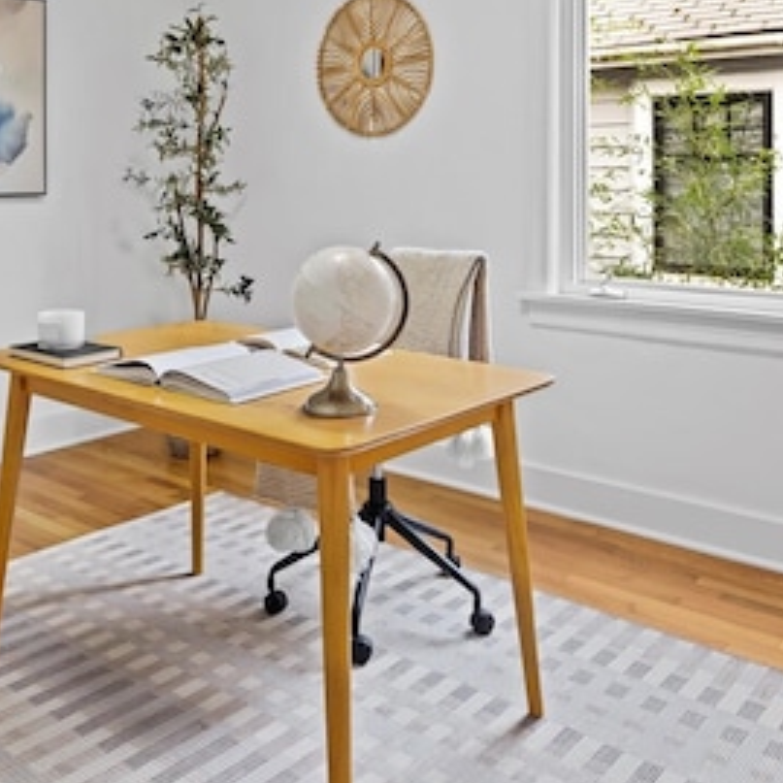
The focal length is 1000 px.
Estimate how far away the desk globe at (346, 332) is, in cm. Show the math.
Endpoints: (350, 246), (350, 418)
Real size ≈ 31.4 cm
Size in the image = 418 − 246 = 172 px
Depth = focal length × real size ÷ size in the image = 1000 × 31.4 ÷ 172 = 182.6 cm
